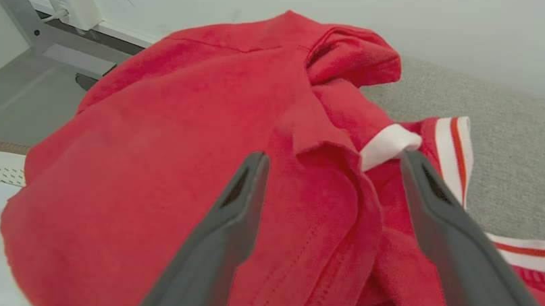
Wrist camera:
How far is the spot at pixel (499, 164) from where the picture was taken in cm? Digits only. 19.3
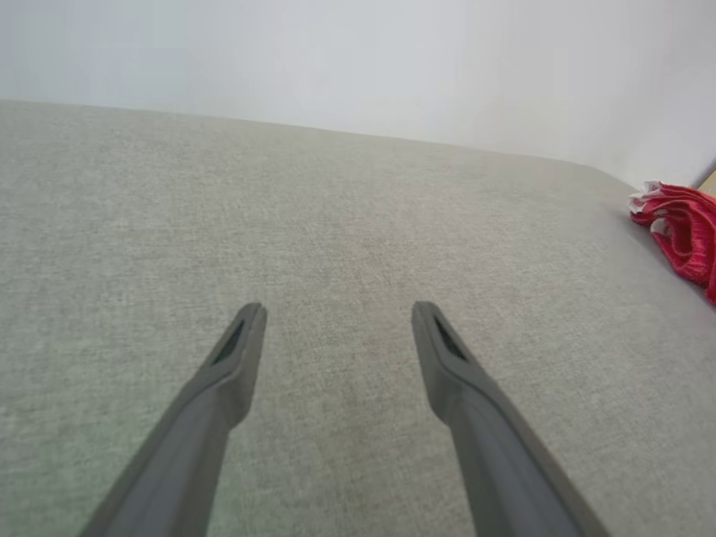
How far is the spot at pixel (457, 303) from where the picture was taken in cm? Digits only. 18.0
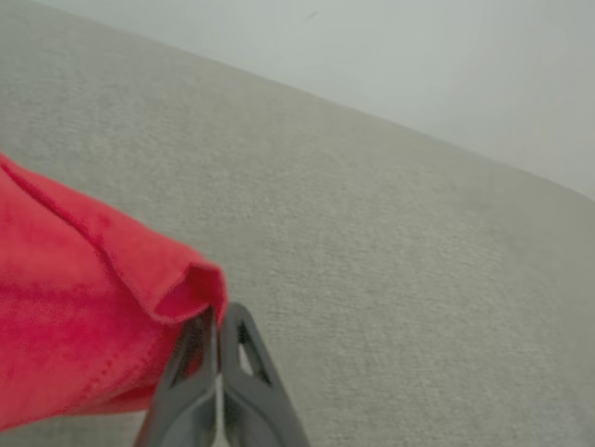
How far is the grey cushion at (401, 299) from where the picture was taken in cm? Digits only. 23.4
